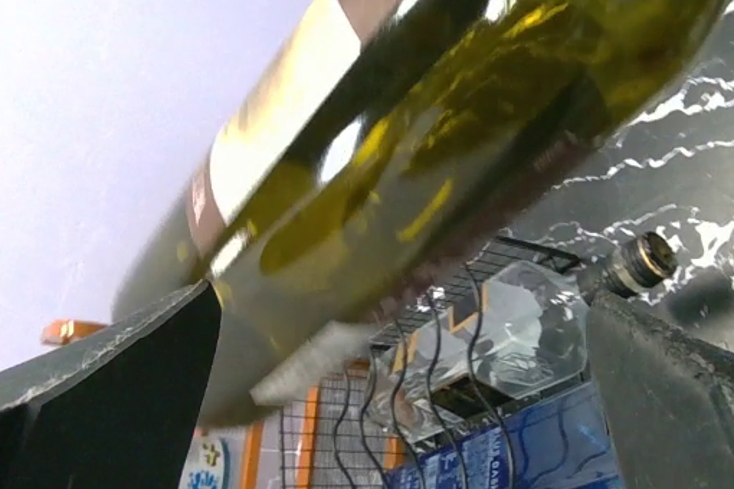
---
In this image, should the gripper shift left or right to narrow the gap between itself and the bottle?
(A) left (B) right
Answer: B
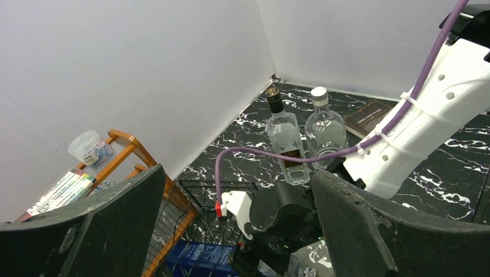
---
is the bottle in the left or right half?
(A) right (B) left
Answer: A
